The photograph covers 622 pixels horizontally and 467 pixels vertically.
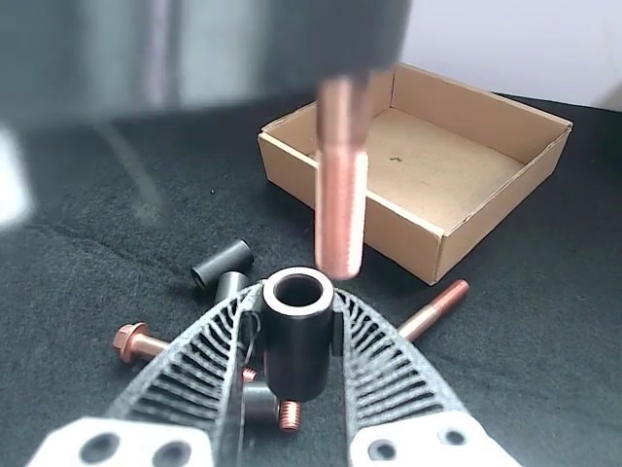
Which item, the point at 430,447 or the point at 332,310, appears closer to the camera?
the point at 430,447

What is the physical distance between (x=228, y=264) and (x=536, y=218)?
0.206 metres

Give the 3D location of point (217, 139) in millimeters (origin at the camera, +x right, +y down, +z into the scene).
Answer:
(-93, -83, 385)

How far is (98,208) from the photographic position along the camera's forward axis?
0.322 meters

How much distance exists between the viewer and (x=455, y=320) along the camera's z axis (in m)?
0.241

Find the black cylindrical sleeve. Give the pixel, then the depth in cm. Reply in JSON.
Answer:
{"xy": [298, 341], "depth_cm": 12.0}

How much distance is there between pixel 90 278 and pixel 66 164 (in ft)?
0.469

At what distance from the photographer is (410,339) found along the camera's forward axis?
225mm

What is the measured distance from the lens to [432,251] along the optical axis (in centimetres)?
24.2

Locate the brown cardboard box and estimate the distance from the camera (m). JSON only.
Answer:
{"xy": [389, 226], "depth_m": 0.254}

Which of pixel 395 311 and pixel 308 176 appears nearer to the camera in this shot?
pixel 395 311

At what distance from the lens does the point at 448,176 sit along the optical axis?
329mm

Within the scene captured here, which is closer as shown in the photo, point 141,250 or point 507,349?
point 507,349

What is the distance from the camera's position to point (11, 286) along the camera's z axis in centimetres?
27.1

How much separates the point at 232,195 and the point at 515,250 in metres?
0.199

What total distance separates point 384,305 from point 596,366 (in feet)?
0.355

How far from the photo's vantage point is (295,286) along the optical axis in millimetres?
129

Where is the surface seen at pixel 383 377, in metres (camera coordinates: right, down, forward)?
(0.013, 0.031, 0.095)

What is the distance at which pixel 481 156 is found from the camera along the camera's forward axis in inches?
13.61
